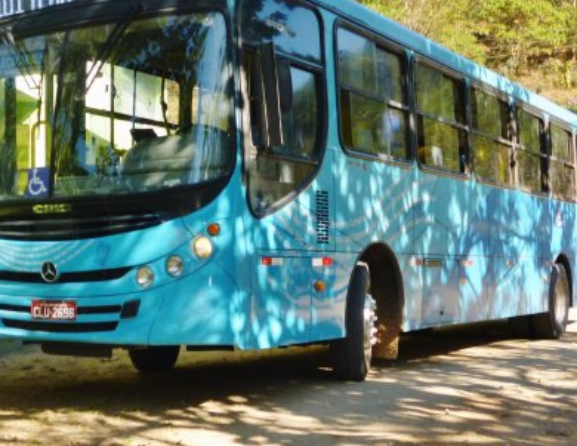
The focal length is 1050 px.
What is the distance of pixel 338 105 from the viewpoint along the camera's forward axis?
330 inches

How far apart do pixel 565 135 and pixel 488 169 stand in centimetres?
366

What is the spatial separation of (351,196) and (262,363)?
8.99 ft

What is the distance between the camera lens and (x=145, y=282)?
6.82m

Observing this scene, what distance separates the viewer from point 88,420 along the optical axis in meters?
7.00

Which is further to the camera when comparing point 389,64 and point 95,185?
point 389,64

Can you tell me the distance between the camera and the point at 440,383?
30.3ft

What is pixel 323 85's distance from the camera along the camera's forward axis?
8.20m

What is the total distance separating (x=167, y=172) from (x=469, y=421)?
105 inches

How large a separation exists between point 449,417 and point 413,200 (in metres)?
2.77

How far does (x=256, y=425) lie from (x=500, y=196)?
5.92 metres

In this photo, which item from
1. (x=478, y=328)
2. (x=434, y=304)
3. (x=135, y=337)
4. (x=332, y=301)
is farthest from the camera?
(x=478, y=328)

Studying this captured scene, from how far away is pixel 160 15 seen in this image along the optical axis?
7.08m

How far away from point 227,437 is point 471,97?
6.00m

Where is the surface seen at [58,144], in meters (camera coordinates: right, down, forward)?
(-1.57, -0.54, 7.15)

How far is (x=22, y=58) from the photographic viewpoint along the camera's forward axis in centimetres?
750

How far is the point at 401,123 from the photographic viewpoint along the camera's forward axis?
31.4 feet

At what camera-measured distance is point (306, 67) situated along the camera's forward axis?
26.2ft

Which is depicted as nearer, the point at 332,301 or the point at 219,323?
the point at 219,323

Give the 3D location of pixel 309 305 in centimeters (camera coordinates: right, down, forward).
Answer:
(16, 61, 780)

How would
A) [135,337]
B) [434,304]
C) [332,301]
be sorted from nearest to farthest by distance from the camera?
[135,337], [332,301], [434,304]

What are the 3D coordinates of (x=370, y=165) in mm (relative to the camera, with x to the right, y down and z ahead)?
(692, -487, 8852)
